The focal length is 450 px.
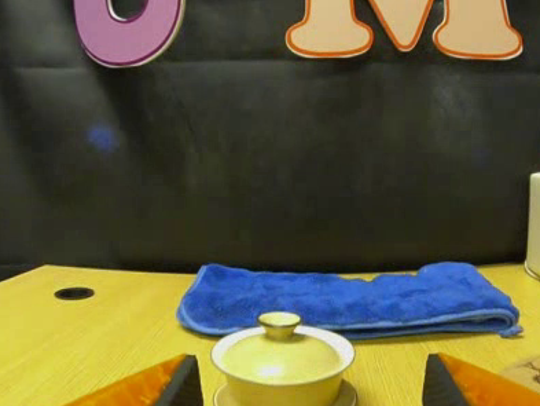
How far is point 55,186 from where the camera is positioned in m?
0.647

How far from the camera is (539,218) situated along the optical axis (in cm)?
51.3

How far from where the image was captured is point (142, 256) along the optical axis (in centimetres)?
66.5

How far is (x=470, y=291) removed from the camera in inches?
15.96

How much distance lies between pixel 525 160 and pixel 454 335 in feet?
1.102

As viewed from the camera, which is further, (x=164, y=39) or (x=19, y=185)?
(x=19, y=185)

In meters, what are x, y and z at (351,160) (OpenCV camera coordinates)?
(0.111, -0.066, 0.593)

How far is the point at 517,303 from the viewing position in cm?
43.5

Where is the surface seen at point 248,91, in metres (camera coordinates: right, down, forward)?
(-0.032, -0.173, 0.585)

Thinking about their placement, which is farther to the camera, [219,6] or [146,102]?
[146,102]

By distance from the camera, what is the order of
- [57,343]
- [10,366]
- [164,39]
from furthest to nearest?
[164,39]
[57,343]
[10,366]

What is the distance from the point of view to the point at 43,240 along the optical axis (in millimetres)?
666

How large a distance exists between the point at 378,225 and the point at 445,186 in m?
0.115

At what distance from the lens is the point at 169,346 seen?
1.286 feet

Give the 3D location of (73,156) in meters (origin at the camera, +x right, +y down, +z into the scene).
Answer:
(-0.309, -0.077, 0.637)

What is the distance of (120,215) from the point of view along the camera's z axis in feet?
2.139

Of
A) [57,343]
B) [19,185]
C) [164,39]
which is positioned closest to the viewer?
[57,343]

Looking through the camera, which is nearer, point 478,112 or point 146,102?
point 478,112

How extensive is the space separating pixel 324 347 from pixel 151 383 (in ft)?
0.474

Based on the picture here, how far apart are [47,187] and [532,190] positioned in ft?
2.419

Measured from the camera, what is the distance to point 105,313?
1.565 feet

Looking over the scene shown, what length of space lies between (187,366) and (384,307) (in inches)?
10.99

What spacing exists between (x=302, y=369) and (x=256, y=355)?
0.095ft
